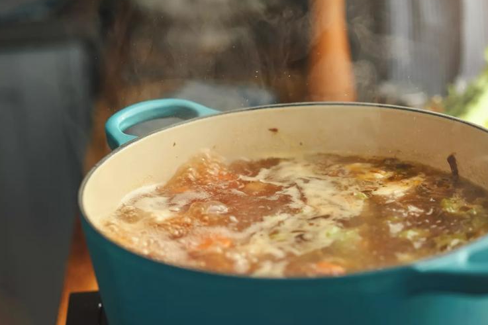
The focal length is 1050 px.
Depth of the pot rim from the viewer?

49.2 centimeters

